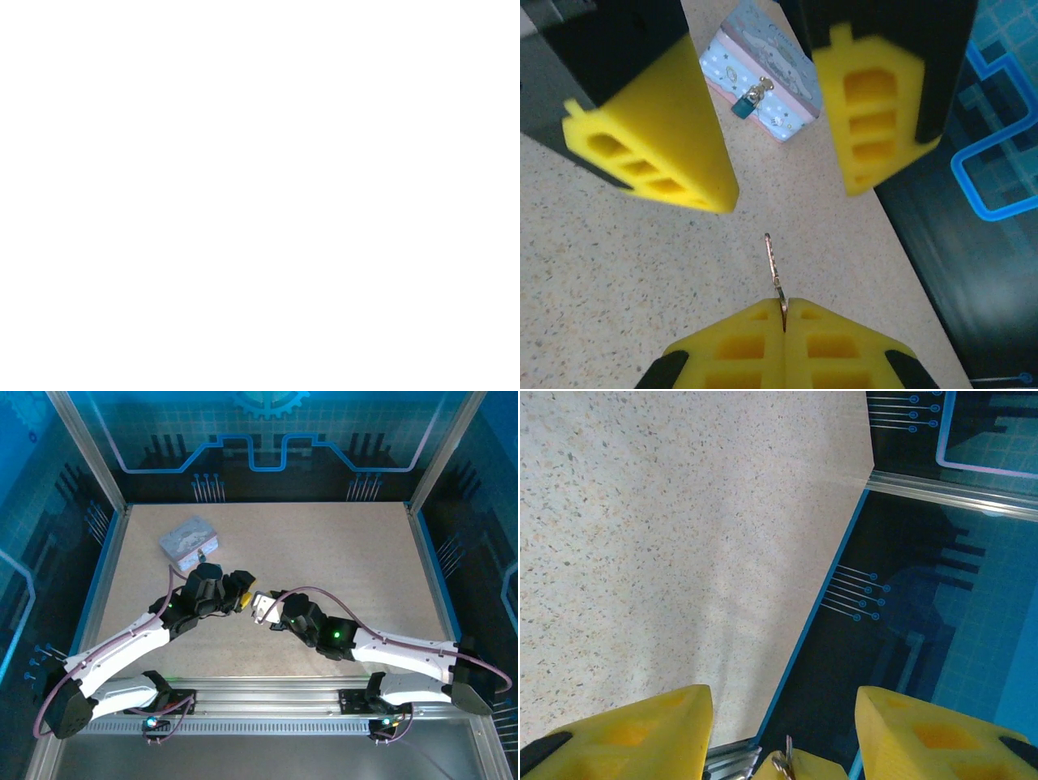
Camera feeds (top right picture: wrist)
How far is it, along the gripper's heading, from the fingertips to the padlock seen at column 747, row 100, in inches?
15.1

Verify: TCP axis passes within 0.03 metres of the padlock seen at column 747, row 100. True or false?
false

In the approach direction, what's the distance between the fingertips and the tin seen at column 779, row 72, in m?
0.391

